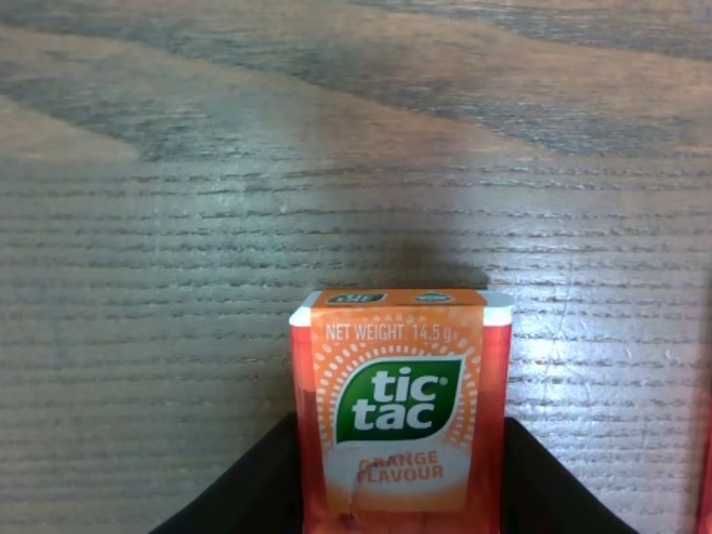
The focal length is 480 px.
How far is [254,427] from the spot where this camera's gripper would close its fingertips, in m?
0.029

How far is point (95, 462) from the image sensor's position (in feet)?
0.341

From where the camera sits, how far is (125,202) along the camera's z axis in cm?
9.6

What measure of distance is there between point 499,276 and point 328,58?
5.3cm

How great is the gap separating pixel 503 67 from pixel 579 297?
0.048 meters

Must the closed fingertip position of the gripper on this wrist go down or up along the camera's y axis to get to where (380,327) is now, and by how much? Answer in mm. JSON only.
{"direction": "up", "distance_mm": 26}

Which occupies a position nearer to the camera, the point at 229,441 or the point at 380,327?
the point at 380,327

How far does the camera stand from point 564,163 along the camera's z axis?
0.091 m

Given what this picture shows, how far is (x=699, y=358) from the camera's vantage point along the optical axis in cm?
9.6

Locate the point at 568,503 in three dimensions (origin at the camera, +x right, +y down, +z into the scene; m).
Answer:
(0.028, 0.031, 0.061)

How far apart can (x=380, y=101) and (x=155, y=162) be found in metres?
0.045

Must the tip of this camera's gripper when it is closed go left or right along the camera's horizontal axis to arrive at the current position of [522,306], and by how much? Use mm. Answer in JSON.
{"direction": "right", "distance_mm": 27}

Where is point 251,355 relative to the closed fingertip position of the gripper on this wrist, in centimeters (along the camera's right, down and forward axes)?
(-2.9, -1.8, 0.3)

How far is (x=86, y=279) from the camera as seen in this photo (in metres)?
0.098

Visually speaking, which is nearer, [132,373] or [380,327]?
[380,327]

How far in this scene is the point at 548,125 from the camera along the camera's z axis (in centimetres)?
9.0

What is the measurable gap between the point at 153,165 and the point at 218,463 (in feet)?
0.204

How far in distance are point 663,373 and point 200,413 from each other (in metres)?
0.097

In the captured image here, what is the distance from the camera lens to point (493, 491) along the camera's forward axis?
0.067 meters

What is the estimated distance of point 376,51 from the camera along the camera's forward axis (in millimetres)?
90

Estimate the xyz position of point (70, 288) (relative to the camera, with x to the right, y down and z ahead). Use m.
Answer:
(-0.056, 0.004, 0.099)

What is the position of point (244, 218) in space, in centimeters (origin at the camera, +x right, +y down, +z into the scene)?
(-2.2, -0.9, 9.6)

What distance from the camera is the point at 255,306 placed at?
9.8 centimetres

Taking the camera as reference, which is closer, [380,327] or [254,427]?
[380,327]
